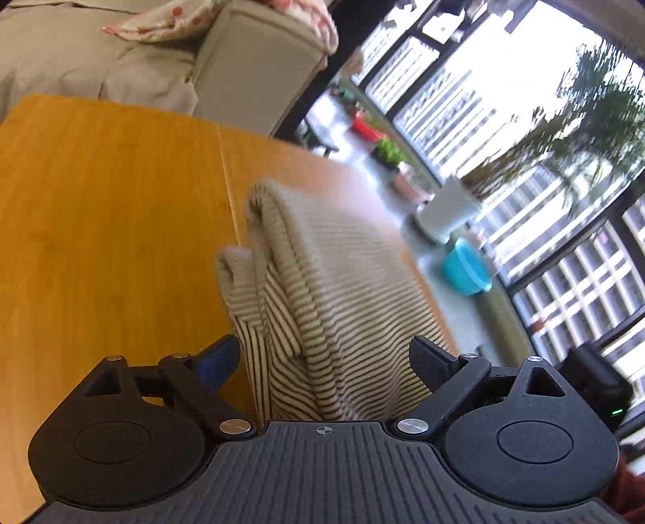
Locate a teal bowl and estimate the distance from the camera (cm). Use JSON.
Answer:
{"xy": [468, 274], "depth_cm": 164.1}

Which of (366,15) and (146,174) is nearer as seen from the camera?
(146,174)

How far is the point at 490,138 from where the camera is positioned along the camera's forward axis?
6.319 ft

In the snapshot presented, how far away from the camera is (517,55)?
153.2cm

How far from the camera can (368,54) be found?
9.635 ft

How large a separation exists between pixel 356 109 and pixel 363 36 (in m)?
1.818

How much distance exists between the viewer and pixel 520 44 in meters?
1.479

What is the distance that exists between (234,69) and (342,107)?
2582mm

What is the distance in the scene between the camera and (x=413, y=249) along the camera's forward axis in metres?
1.715

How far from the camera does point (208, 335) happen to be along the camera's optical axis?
0.186 meters

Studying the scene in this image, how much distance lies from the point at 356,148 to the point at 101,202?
2229 millimetres

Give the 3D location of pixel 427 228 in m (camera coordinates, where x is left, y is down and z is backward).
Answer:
(-0.685, -0.249, -1.868)

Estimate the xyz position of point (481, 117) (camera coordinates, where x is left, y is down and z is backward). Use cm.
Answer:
(-127.9, -119.3, -196.0)

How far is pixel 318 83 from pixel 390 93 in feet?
6.715

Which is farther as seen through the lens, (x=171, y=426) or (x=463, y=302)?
(x=463, y=302)

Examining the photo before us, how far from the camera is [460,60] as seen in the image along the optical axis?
2.001 m

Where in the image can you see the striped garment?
(322, 290)

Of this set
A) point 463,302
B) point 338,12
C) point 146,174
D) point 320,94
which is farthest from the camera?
point 463,302

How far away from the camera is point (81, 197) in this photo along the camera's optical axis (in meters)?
0.175
